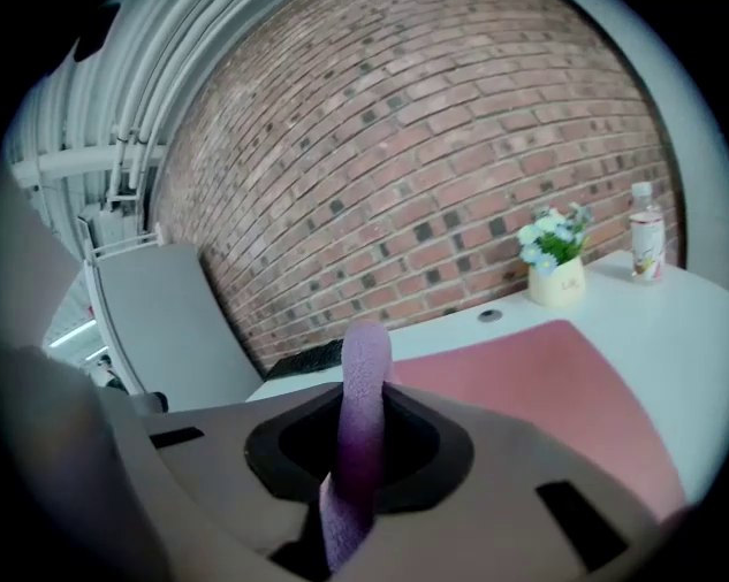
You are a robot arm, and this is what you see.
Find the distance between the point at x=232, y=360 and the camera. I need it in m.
About 0.701 m from the camera.
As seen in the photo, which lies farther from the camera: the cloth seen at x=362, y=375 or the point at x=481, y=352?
The point at x=481, y=352 is further.
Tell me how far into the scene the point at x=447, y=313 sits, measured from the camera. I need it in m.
Around 0.463 m.
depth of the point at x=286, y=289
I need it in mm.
Close to 624 mm.
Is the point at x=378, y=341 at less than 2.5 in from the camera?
No
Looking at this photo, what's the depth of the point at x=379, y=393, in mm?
It's roughly 87 mm from the lens.
